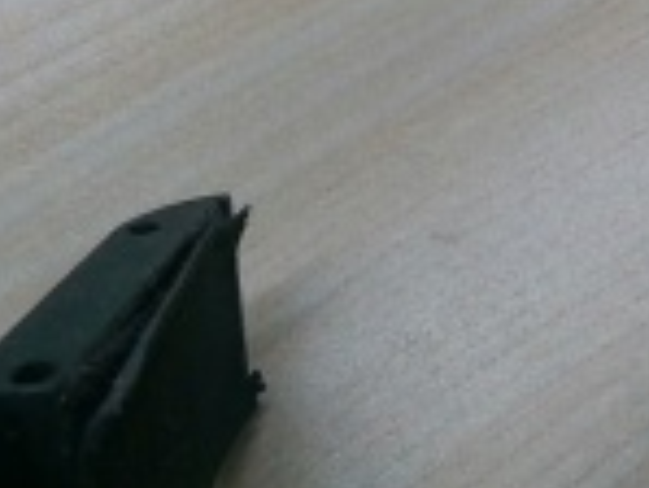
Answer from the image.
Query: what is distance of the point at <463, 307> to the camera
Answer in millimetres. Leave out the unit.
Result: 108
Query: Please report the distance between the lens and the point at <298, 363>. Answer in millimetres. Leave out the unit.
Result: 109
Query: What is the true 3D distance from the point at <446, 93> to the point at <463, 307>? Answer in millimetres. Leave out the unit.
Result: 29
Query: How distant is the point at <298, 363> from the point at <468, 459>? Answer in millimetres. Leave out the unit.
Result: 22
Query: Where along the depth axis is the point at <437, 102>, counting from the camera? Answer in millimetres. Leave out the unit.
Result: 120
